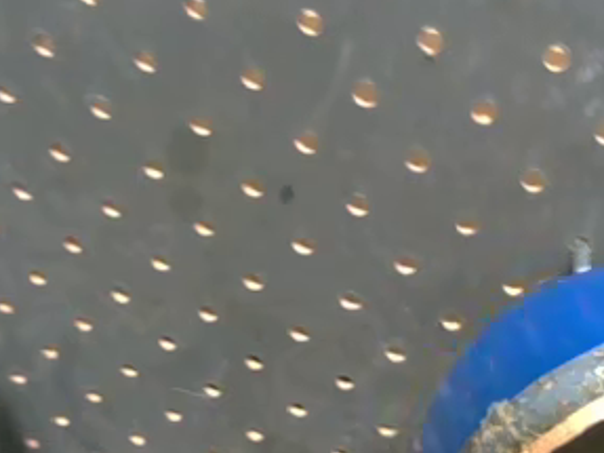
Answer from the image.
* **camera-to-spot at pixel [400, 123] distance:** 15.7 centimeters
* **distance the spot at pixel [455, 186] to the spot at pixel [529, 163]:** 1.8 centimeters
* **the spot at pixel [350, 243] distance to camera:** 17.3 centimeters
